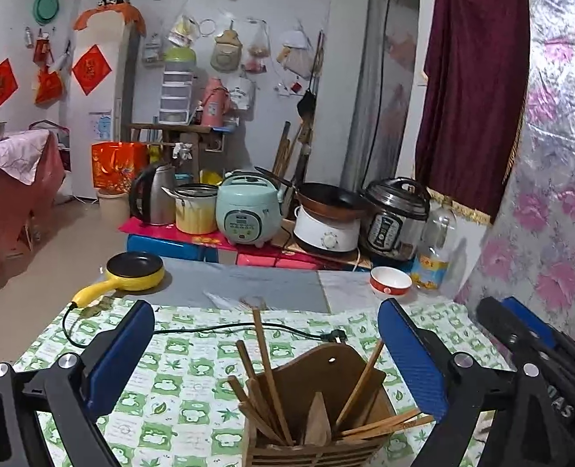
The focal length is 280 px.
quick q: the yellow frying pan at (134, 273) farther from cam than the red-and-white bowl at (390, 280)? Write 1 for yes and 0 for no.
0
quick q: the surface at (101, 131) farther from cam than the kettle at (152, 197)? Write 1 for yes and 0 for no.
1
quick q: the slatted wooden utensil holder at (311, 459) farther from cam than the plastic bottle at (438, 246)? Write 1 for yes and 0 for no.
0
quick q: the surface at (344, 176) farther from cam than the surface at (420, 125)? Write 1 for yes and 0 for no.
1
